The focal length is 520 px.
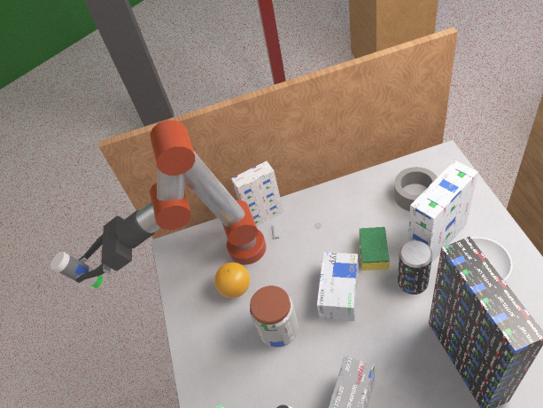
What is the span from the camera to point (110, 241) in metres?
1.093

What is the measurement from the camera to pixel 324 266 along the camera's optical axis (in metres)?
1.153

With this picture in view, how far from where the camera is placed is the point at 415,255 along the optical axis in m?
1.067

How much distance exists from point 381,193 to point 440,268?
44.1cm

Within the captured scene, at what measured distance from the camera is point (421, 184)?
132.8 cm

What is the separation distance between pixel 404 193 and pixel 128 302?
1.530m

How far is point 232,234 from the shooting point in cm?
116.7

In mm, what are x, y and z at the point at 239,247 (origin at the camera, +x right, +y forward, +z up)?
(-76, 1237, -102)

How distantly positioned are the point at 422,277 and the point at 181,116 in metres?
0.637

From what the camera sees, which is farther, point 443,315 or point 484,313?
point 443,315

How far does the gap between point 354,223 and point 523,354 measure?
56.4 cm

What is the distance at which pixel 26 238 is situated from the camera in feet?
8.831

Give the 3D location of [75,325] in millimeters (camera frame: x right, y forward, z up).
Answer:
(-878, 2321, -542)

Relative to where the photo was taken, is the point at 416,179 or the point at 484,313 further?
the point at 416,179

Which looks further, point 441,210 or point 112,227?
point 112,227

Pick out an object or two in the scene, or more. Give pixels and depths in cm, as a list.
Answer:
- box [482, 325]: 83.1 cm
- bottle [73, 269]: 112.4 cm

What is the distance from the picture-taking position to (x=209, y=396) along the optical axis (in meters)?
1.080

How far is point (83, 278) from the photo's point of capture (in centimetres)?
112.6
